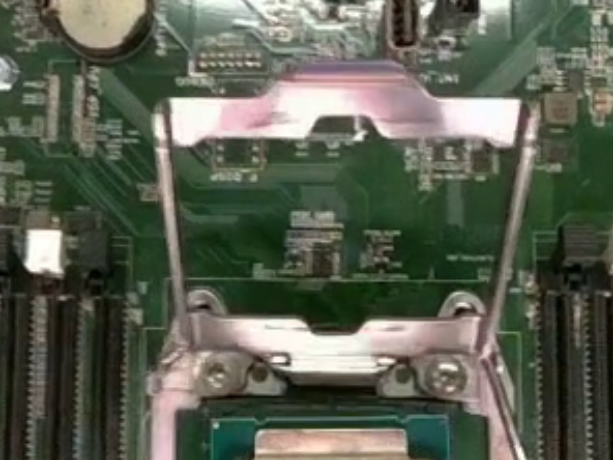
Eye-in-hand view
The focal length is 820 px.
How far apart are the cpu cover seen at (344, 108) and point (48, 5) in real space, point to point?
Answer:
Around 8.1 centimeters
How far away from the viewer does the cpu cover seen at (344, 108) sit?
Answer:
Around 13.1 centimeters
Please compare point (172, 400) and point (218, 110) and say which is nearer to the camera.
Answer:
Point (218, 110)
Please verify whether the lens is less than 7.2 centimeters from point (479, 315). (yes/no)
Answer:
No
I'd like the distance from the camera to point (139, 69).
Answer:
Around 17.9 centimeters
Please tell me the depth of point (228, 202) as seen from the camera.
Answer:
Around 17.8 centimeters
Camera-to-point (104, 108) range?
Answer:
Around 17.9 centimeters
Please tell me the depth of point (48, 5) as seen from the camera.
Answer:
Around 17.3 centimeters
